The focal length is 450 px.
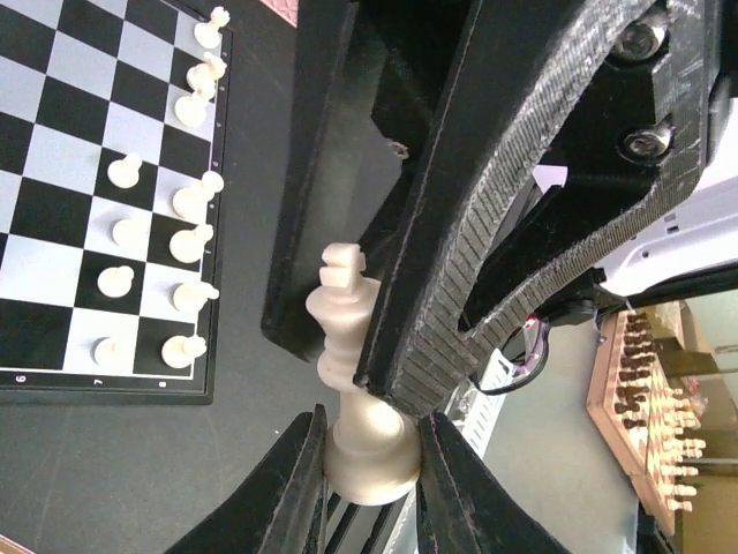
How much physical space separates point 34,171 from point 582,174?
258 millimetres

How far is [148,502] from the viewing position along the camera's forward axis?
0.24 meters

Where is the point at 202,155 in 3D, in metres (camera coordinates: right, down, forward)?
(-0.112, -0.083, 0.300)

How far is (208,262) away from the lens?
284mm

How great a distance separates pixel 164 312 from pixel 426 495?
21.6 centimetres

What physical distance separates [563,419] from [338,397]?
38.2 cm

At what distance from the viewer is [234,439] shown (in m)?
0.28

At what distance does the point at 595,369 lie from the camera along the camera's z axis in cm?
70.7

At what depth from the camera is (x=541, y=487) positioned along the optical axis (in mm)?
516

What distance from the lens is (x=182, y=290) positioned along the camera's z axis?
10.45 inches

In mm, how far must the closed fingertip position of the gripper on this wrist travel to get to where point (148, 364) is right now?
192

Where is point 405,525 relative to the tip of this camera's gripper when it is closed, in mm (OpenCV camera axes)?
(27, 164, 265)

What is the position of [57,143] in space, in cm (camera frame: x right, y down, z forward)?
(-16.8, -7.3, 24.0)

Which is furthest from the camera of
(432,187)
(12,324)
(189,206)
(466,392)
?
(466,392)

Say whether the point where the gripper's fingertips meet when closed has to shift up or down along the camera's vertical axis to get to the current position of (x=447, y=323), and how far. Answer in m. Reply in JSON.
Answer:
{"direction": "up", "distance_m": 0.027}

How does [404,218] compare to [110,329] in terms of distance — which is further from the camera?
[110,329]

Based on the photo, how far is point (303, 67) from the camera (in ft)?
0.27

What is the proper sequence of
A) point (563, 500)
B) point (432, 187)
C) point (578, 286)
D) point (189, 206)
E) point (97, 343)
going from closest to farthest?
point (432, 187) < point (97, 343) < point (189, 206) < point (578, 286) < point (563, 500)

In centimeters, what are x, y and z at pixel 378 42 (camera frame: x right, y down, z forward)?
(0.1, -4.4, 8.3)

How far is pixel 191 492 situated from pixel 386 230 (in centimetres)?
23.1

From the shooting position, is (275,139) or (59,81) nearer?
(59,81)

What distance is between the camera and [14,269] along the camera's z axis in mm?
213

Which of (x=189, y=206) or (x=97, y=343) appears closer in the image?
(x=97, y=343)

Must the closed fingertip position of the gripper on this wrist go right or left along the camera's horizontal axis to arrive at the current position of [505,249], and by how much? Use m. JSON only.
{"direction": "right", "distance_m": 0.024}

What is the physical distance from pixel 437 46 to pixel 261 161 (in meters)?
0.28

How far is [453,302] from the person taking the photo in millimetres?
67

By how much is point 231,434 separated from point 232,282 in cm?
9.9
